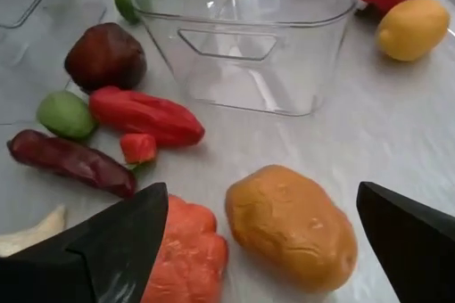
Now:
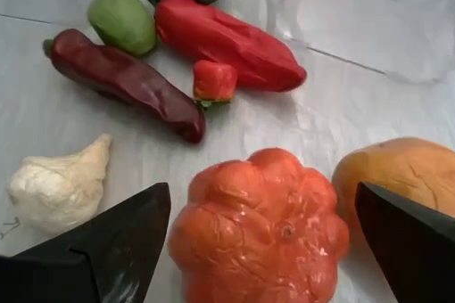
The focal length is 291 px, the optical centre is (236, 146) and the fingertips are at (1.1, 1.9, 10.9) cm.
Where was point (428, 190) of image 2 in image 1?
[267, 204]
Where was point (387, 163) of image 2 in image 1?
[247, 189]
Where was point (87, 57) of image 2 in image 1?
[38, 150]
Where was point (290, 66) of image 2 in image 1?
[191, 126]
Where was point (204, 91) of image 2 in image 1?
[130, 157]
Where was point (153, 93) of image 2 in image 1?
[90, 168]
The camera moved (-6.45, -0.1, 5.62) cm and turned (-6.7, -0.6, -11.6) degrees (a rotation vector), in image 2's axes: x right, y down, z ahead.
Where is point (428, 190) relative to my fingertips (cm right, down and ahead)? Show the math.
Match in image 1: (267, 204)
Lens distortion: small
With the camera's turn undone = (267, 204) rotated by (6.7, 0.6, 11.6) degrees = (261, 175)
Shift in x = 261 - 428 = -167 px
Pixels from centre = 261 - 236 = 25 px
Depth = (focal length · move right - pixels from centre · move ahead) / shift = (291 · (-6.45) - 25 · 5.62) / (-167) = (-1876.95 - 140.5) / (-167) = -2017.45 / (-167) = 12.1 cm
Right of the camera = (x - centre x) · depth / focal length = (428 - 236) · 12.1 / 291 = 8.0 cm
Down from the camera = (y - centre y) · depth / focal length = (190 - 146) · 12.1 / 291 = 1.8 cm
From the fingertips = (right, down, depth) - fingertips = (8.0, 1.8, 12.1) - (1.1, 1.9, 10.9) = (6.9, -0.1, 1.2) cm
Is that point where the fingertips would close? no
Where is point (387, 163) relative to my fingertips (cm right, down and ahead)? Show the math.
Match in image 1: (247, 189)
Lens distortion: small
With the camera's turn undone = (247, 189) rotated by (6.7, 0.6, 11.6) degrees = (245, 157)
Shift in x = 245 - 387 = -142 px
Pixels from centre = 245 - 236 = 9 px
Depth = (focal length · move right - pixels from centre · move ahead) / shift = (291 · (-6.45) - 9 · 5.62) / (-142) = (-1876.95 - 50.58) / (-142) = -1927.53 / (-142) = 13.6 cm
Right of the camera = (x - centre x) · depth / focal length = (387 - 236) · 13.6 / 291 = 7.1 cm
Down from the camera = (y - centre y) · depth / focal length = (163 - 146) · 13.6 / 291 = 0.8 cm
From the fingertips = (right, down, depth) - fingertips = (7.1, 0.8, 13.6) - (1.1, 1.9, 10.9) = (6.0, -1.1, 2.7) cm
Is that point where the fingertips would close? no
